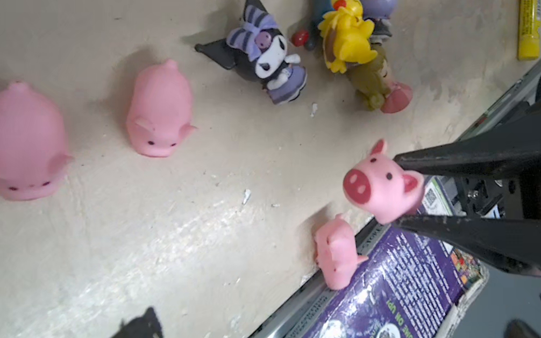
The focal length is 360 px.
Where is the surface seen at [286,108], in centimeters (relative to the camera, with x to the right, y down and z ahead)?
(1.3, -4.3, 26.3)

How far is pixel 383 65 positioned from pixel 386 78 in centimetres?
1.1

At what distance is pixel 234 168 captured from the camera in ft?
0.81

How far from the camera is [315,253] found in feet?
0.94

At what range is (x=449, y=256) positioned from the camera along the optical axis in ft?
1.10

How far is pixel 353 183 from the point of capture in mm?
163

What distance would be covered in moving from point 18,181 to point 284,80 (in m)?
0.14

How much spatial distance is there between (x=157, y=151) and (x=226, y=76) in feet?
0.21

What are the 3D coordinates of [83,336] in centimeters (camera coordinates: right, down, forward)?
(-9.4, 8.0, 21.5)

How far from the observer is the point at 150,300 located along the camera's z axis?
0.754 ft

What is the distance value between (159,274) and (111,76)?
0.11 meters

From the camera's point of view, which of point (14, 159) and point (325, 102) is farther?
point (325, 102)

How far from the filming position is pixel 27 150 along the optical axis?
173mm

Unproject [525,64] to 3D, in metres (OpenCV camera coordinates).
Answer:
(0.368, -0.141, 0.459)

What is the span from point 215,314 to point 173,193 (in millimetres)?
80

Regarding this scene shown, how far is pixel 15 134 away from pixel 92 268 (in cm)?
7.7

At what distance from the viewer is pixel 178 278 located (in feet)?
0.78

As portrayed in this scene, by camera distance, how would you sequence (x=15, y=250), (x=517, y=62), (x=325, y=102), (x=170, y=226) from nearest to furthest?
(x=15, y=250) → (x=170, y=226) → (x=325, y=102) → (x=517, y=62)

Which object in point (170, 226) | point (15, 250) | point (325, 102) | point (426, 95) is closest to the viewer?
point (15, 250)

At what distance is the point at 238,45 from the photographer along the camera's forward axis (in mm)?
209

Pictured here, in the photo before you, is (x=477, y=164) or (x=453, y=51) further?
(x=453, y=51)

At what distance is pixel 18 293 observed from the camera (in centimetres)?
20.0

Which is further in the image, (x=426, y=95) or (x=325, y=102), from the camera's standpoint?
(x=426, y=95)
